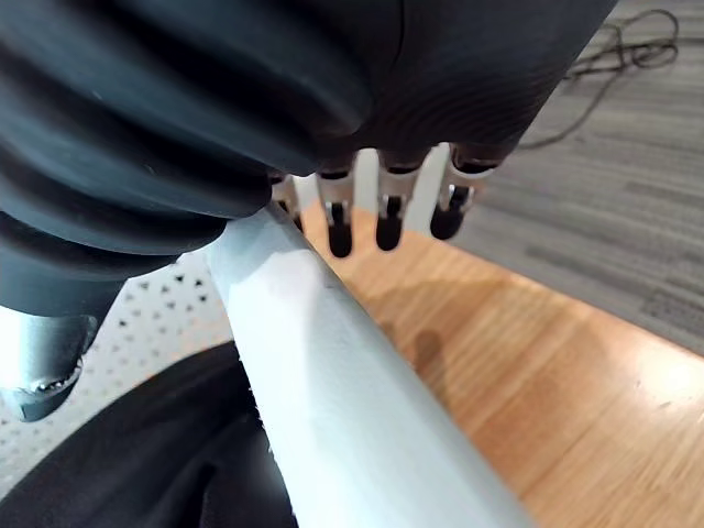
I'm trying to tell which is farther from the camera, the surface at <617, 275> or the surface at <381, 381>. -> The surface at <617, 275>.
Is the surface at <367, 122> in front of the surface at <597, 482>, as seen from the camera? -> Yes.
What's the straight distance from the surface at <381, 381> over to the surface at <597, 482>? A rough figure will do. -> ~12 cm.
